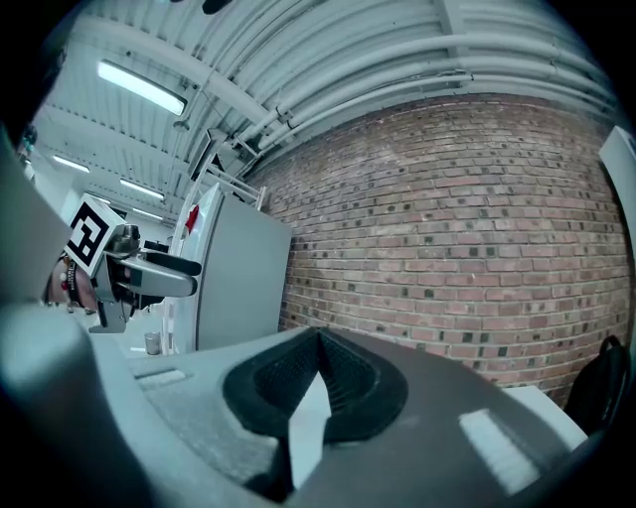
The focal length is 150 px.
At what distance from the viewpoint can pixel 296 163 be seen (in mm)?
1357

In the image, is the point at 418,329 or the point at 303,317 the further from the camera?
the point at 303,317

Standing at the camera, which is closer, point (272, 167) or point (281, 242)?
point (281, 242)

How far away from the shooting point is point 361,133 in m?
0.965

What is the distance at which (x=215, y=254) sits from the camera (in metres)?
0.616

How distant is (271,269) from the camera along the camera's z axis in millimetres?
897

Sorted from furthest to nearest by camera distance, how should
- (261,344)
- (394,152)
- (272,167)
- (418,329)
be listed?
1. (272,167)
2. (394,152)
3. (418,329)
4. (261,344)

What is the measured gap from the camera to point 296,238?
3.608 ft

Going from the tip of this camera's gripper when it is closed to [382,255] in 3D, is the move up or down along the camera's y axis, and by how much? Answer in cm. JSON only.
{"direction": "up", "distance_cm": 5.0}

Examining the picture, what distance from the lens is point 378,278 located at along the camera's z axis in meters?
0.703

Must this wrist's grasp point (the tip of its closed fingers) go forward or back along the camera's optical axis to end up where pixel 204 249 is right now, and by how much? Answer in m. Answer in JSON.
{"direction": "forward", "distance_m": 0.466}

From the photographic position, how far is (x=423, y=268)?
588 millimetres

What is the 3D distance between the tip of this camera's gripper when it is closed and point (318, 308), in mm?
798

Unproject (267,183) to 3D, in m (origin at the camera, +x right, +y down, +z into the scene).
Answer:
(-0.556, -0.836, 1.604)

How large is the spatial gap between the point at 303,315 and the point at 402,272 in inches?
24.72

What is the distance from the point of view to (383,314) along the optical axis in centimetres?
64.8

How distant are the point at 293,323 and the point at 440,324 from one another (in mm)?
824

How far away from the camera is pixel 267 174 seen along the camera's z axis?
1669 millimetres

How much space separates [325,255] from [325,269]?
0.283 feet

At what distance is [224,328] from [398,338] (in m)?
0.831

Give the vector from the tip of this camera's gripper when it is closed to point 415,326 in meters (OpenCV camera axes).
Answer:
(0.446, 0.263, 0.446)

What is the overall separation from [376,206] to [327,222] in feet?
1.055

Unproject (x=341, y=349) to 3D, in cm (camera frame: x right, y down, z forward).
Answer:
(1.5, 5.7, 8.1)

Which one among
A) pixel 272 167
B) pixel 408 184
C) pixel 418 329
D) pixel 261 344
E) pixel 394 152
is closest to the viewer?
pixel 261 344

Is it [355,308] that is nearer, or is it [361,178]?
[355,308]

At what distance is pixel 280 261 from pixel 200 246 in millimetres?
491

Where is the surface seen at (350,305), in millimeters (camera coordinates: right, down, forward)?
(180, 263, 754)
